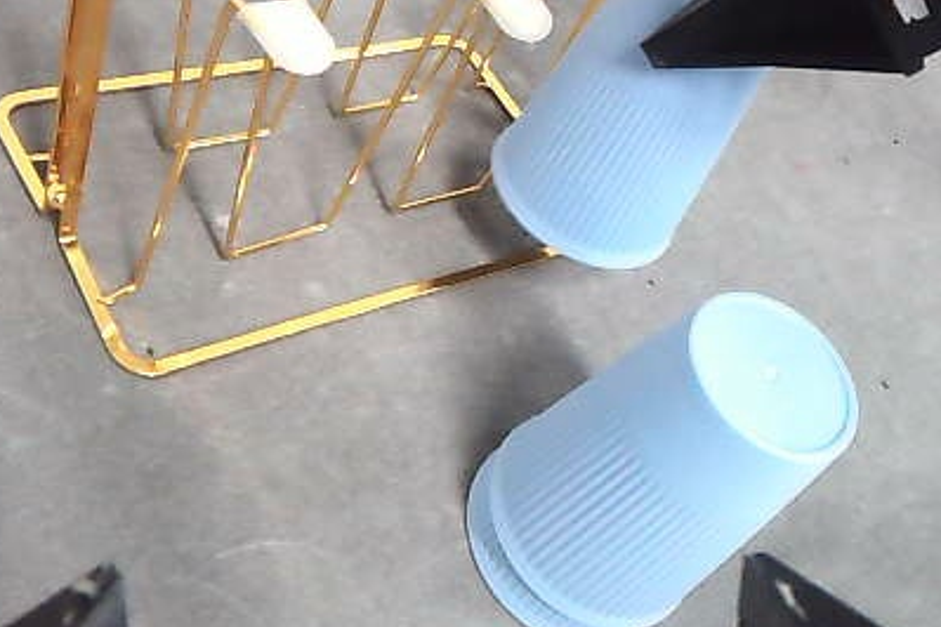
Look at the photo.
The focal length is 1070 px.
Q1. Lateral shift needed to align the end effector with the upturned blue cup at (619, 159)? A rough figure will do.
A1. 0.06 metres right.

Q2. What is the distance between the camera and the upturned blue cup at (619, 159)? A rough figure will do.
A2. Approximately 0.38 metres.

